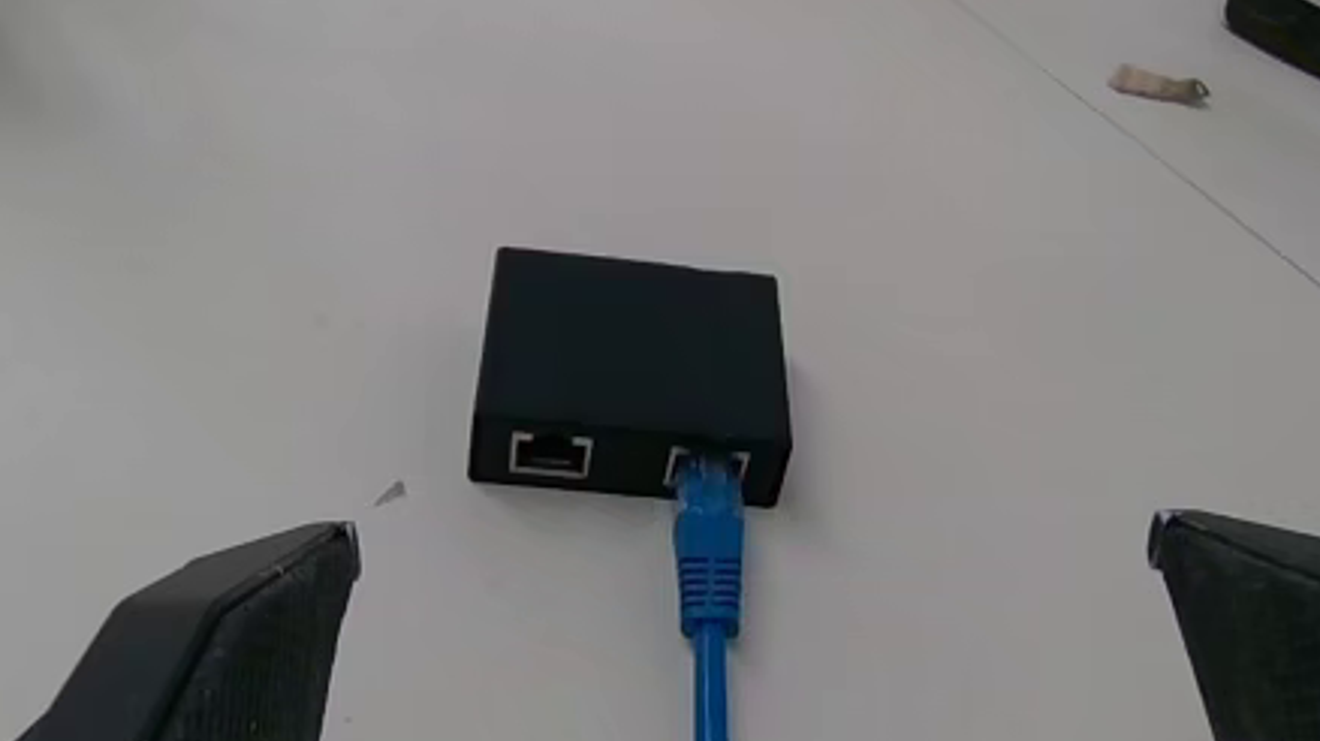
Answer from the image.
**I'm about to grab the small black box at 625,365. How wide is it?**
approximately 5.4 cm

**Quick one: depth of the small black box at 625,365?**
approximately 21.1 cm

